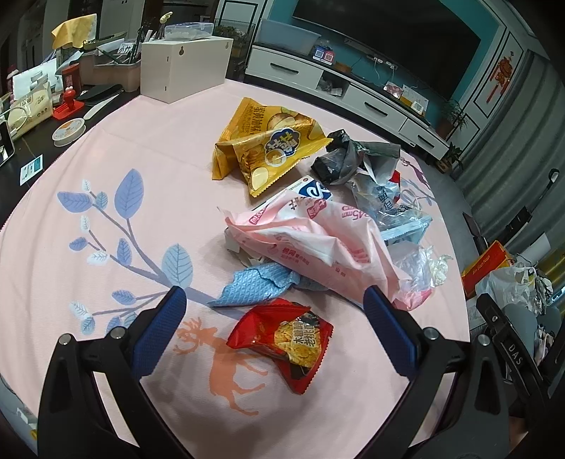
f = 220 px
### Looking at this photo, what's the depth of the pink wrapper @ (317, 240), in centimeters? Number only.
13.0

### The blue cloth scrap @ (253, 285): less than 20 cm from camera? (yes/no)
Yes.

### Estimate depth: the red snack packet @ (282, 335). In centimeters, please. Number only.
15.2

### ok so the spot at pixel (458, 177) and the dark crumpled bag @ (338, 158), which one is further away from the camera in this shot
spot at pixel (458, 177)

